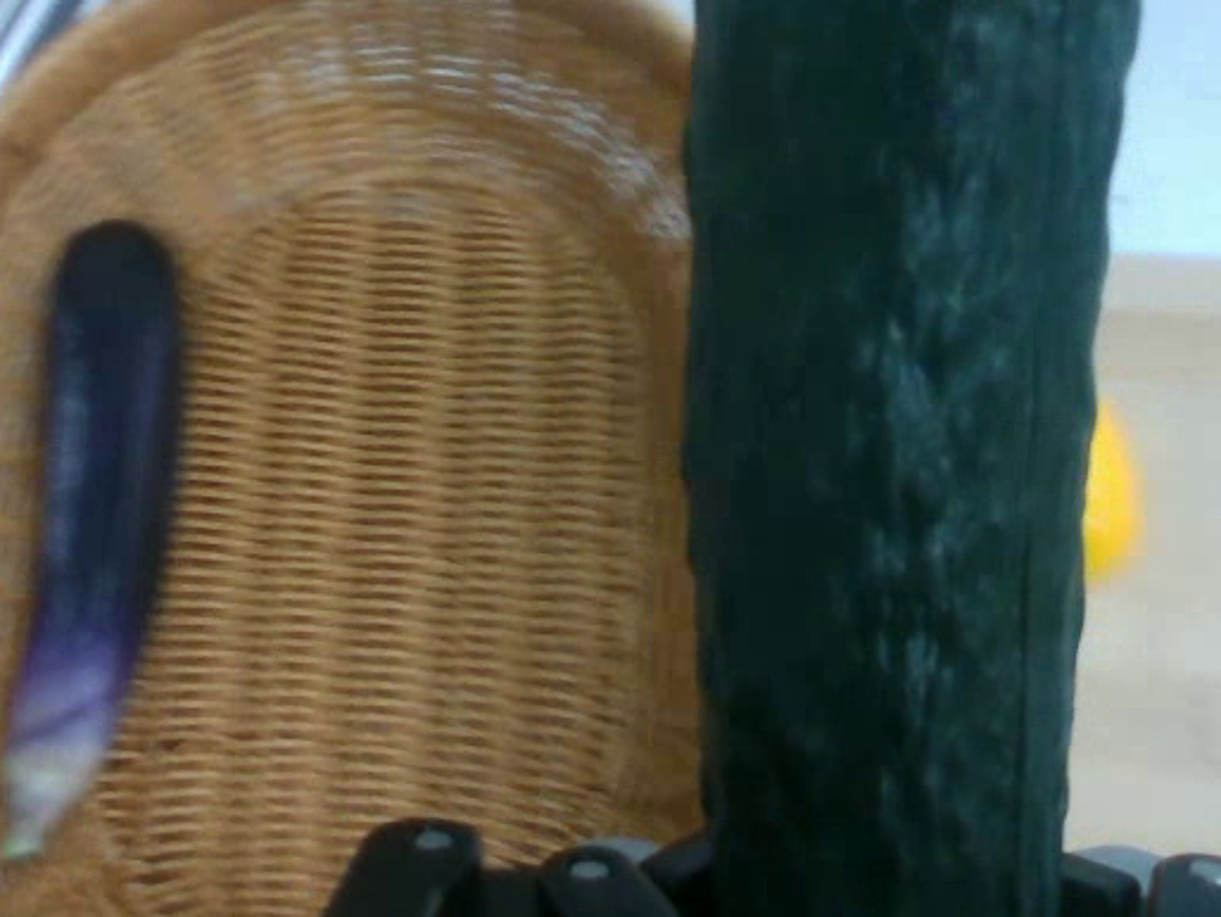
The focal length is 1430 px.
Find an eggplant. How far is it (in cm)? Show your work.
Location: (115, 307)
Opposite edges: (68, 810), (132, 225)
Span in the image = √((132 - 68)² + (810 - 225)²) = 588 px
Actual span ≈ 17.9 cm
Distance from the camera = focal length · actual span / span in the image = 1430 · 17.9 / 588 = 43.5 cm
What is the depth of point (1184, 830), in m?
0.41
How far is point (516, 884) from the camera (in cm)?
14.0
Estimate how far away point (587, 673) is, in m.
0.43
